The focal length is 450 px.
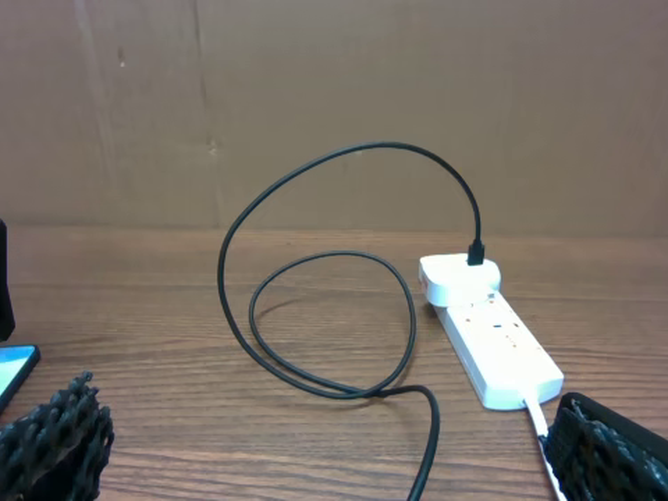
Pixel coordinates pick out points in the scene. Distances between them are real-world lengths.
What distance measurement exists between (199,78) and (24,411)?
402mm

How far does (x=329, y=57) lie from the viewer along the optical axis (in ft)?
1.760

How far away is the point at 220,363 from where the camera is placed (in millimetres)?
381

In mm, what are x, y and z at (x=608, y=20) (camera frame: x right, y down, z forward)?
(312, -261, 505)

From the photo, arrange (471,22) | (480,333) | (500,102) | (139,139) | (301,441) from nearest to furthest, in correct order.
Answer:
(301,441)
(480,333)
(471,22)
(500,102)
(139,139)

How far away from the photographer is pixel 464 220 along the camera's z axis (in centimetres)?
62.2

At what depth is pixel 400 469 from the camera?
0.289 meters

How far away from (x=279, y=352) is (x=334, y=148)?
29.6 cm

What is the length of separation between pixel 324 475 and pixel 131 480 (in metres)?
0.122

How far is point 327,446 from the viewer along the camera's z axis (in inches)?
12.06

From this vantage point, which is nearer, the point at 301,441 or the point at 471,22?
the point at 301,441

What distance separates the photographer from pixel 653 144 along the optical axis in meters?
0.563

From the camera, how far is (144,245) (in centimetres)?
58.6

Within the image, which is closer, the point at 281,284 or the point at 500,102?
the point at 281,284

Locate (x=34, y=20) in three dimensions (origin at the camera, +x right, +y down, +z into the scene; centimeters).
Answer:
(-35.6, -27.4, 53.1)

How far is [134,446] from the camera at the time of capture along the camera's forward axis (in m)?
0.305

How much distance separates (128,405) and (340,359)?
0.168 meters

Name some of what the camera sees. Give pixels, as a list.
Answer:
- black charger cable [373, 146]
